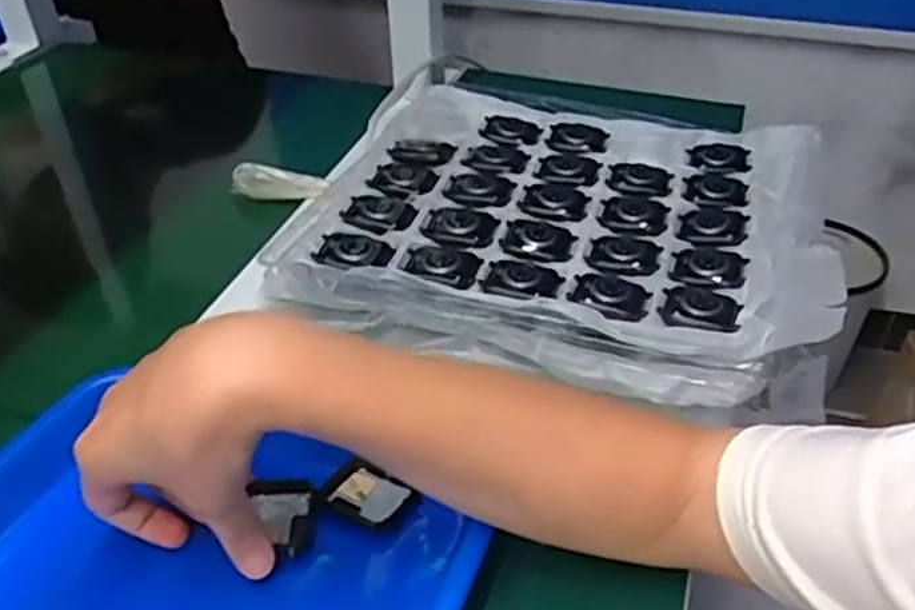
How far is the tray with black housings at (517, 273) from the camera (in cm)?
55.2
